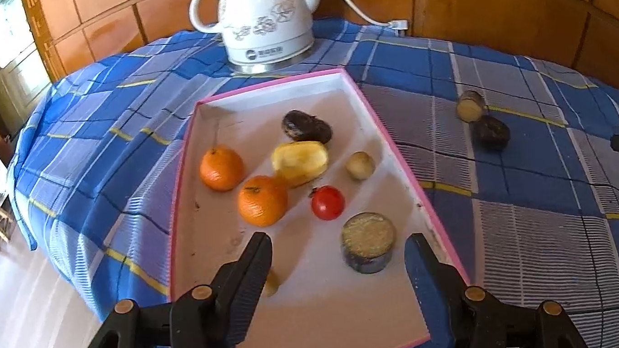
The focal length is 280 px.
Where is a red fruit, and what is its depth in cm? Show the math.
Position in the image: (328, 201)
Opposite edges: (326, 185), (329, 220)
Size in pixels = √((329 − 326)² + (220 − 185)²) = 35 px
Actual size ≈ 2.6 cm
Distance = focal length × actual size / size in pixels = 280 × 2.6 / 35 = 20.8 cm
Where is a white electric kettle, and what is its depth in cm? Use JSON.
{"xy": [267, 6], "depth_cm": 34.0}
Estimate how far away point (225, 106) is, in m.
0.32
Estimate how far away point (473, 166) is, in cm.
25.7
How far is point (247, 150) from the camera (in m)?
0.28
